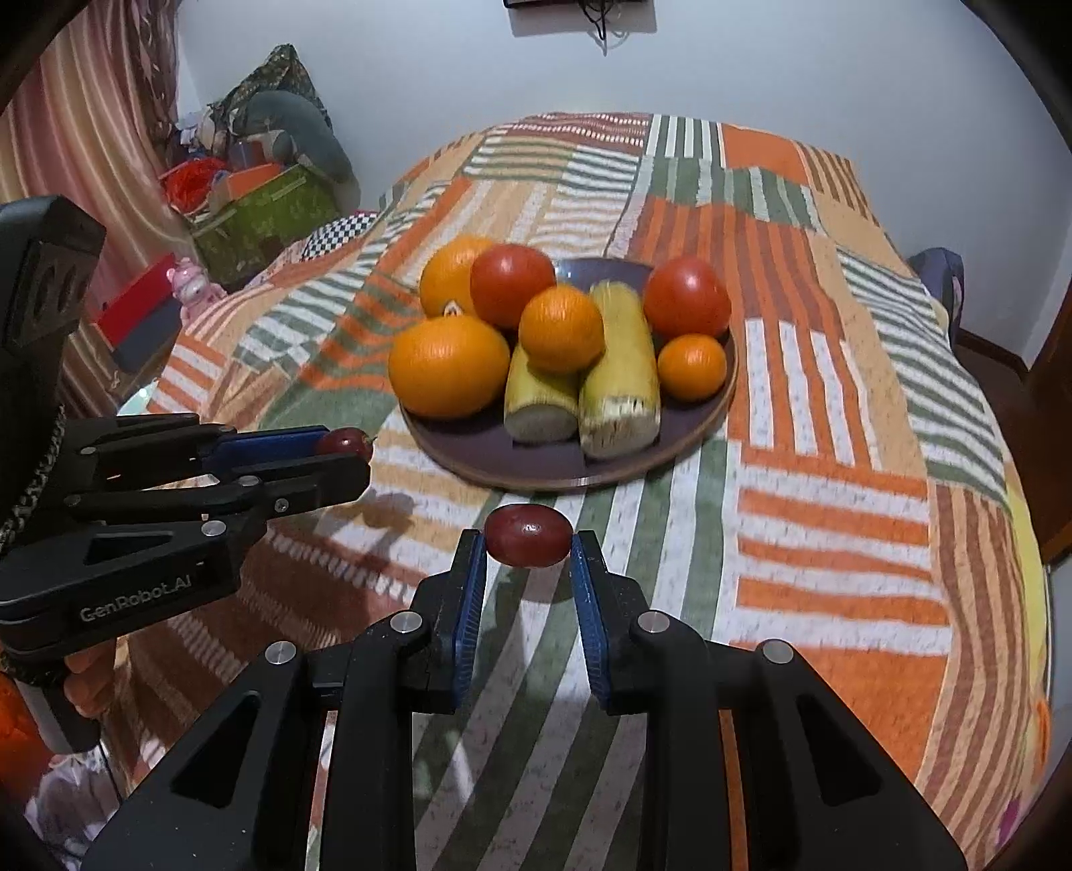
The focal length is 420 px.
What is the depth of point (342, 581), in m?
0.166
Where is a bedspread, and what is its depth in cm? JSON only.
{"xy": [850, 518], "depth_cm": 14.2}
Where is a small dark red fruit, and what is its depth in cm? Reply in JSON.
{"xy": [526, 537], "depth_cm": 12.3}
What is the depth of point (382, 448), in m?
0.220
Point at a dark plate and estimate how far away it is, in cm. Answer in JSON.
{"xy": [474, 445], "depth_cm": 20.5}
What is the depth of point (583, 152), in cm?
40.4
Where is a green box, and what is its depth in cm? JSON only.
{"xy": [240, 240], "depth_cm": 106.8}
